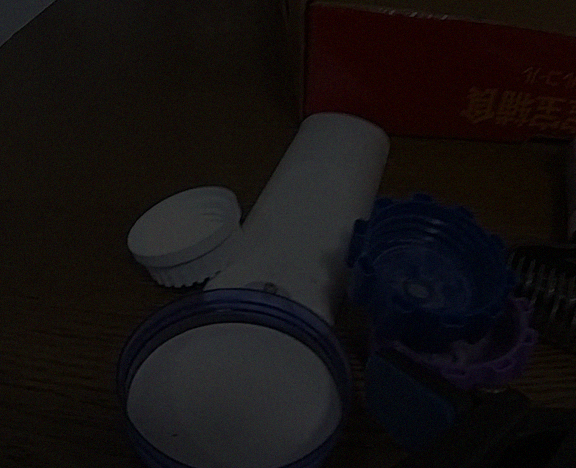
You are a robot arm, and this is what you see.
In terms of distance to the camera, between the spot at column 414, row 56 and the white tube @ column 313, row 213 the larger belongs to the spot at column 414, row 56.
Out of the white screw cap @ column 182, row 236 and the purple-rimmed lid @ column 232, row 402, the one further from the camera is the white screw cap.
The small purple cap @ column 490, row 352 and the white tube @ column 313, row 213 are 8.6 cm apart.
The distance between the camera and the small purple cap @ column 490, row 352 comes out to 17.1 cm.
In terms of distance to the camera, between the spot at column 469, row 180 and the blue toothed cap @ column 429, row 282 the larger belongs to the spot at column 469, row 180.
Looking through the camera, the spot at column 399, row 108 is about 29.7 cm away.
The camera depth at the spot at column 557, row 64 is 28.1 cm.
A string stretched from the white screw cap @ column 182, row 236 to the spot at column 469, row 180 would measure 15.7 cm.
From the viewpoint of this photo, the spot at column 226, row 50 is 39.3 cm away.
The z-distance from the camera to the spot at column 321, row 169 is 24.2 cm.
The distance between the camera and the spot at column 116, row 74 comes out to 35.4 cm.
